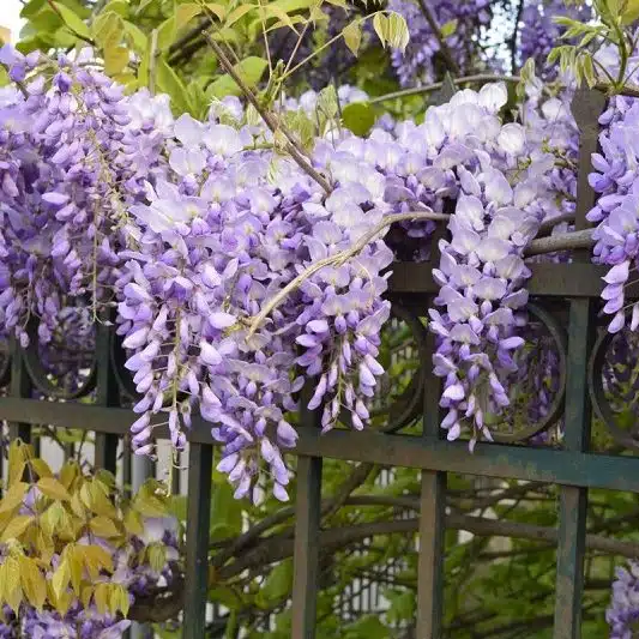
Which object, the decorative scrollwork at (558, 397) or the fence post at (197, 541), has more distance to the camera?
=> It would be the fence post.
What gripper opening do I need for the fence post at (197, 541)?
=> Approximately 2 centimetres.
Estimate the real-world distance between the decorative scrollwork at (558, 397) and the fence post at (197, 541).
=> That's roughly 46 centimetres.
